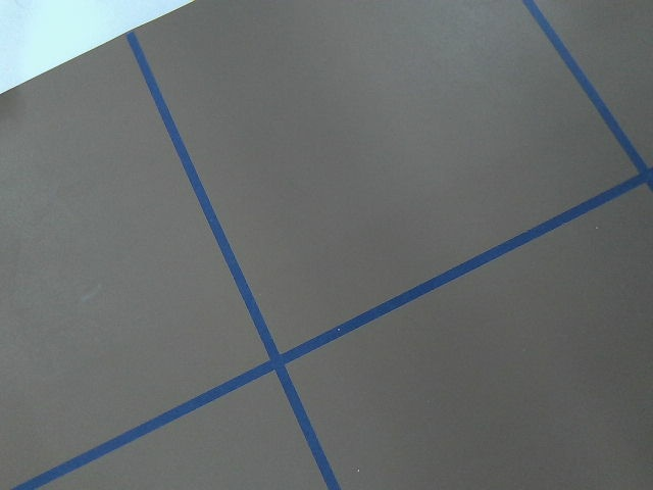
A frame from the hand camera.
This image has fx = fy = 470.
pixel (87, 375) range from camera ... 46.2 centimeters
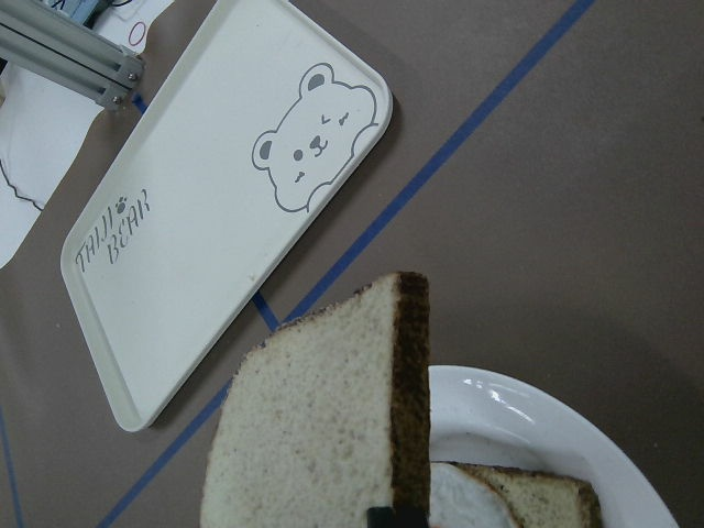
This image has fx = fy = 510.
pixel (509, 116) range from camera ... 31.9 centimeters
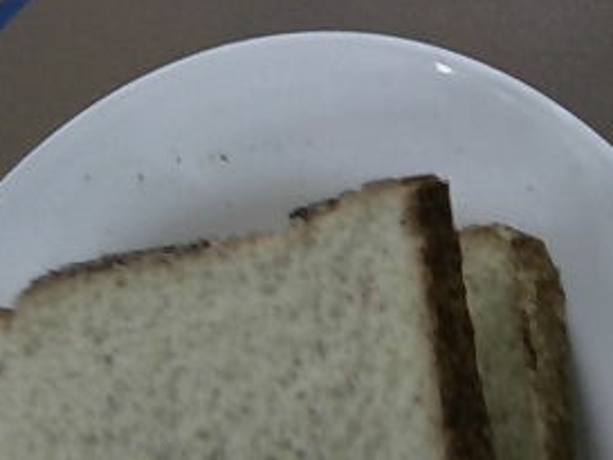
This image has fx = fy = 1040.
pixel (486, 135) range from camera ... 21.4 centimeters
